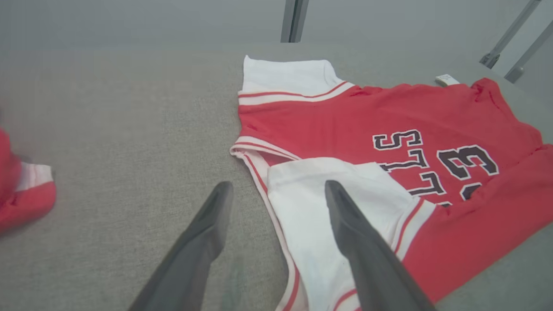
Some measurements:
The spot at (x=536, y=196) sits 23.1 cm from the camera.
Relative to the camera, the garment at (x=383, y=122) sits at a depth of 26.8 cm.
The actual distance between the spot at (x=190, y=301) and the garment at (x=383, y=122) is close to 26.4 cm.
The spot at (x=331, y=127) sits 25.1 cm from the camera.
